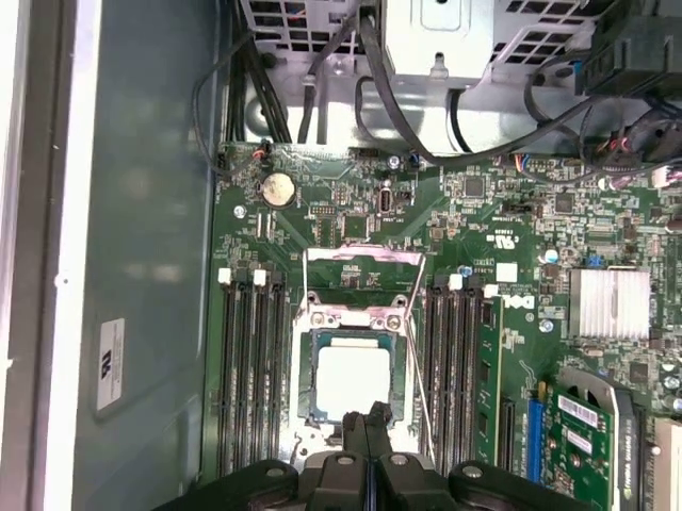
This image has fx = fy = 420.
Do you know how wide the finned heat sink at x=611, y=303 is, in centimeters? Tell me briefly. The finned heat sink at x=611, y=303 measures 4.8 centimeters across.
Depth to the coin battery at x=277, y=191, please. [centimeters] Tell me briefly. Looking through the camera, the coin battery at x=277, y=191 is about 25.9 centimeters away.
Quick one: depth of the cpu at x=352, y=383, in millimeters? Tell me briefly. From where the picture was taken, the cpu at x=352, y=383 is about 254 millimeters away.
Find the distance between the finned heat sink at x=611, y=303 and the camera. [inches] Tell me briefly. The estimated depth of the finned heat sink at x=611, y=303 from the camera is 10.2 inches.
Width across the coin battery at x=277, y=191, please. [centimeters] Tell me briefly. The width of the coin battery at x=277, y=191 is 2.3 centimeters.
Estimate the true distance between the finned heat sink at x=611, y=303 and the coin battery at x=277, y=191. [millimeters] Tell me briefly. From the finned heat sink at x=611, y=303 to the coin battery at x=277, y=191 it is 217 millimeters.
